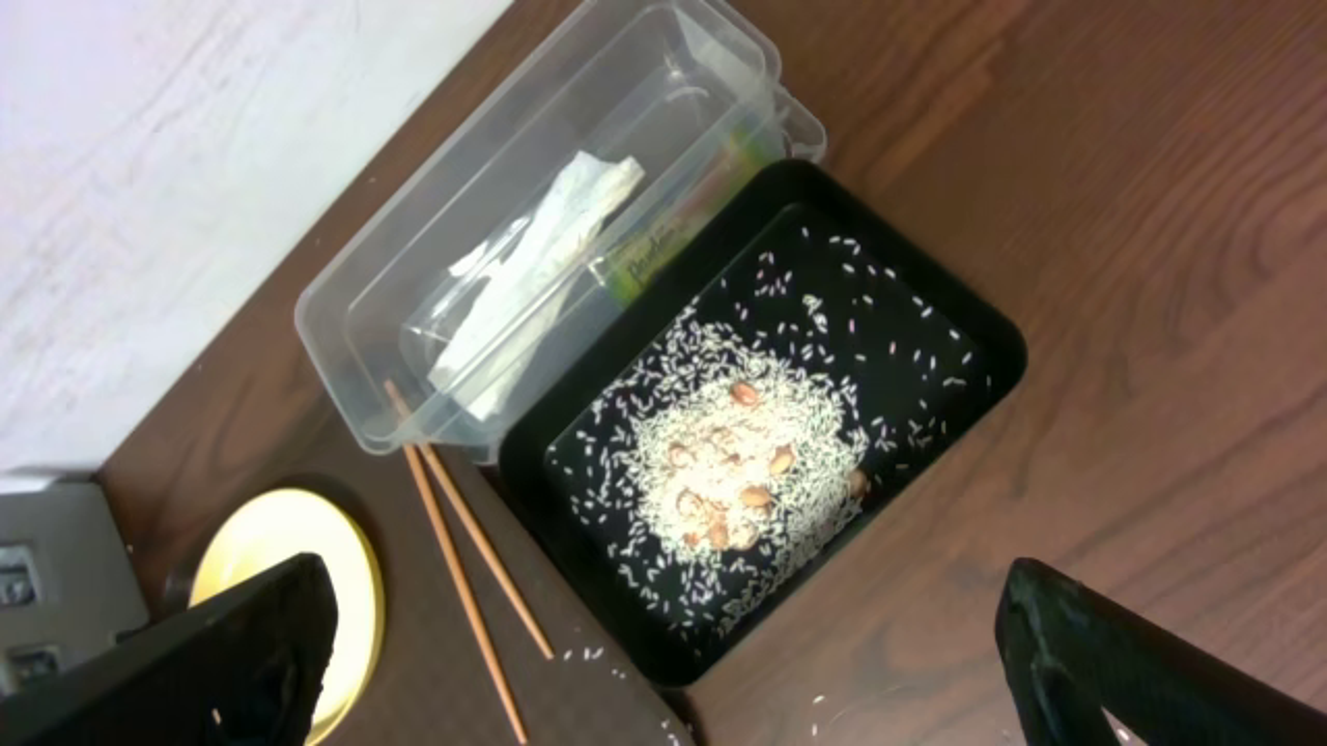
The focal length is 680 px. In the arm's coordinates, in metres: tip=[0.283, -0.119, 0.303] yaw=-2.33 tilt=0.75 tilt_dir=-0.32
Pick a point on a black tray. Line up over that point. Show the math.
Black tray: at (927, 332)
Spot straight below the gripper: (863, 552)
Offset right in the picture ≈ 0.044 m
Offset up in the picture ≈ 0.123 m
Picture right, in the arm's axes = (cos(yaw), sin(yaw)) = (cos(-2.33), sin(-2.33)) = (-0.688, -0.725)
Picture up, in the arm's axes = (-sin(yaw), cos(yaw)) = (0.725, -0.688)
Move = offset right × picture right + offset up × picture up = 0.044 × (-0.688, -0.725) + 0.123 × (0.725, -0.688) = (0.059, -0.117) m
New position = tip + move = (0.283, -0.119) + (0.059, -0.117) = (0.342, -0.236) m
Distance to move = √(0.059² + (-0.117)²) = 0.131 m
Lined up already (within 0.02 m)? 0.131 ≥ 0.02, so no
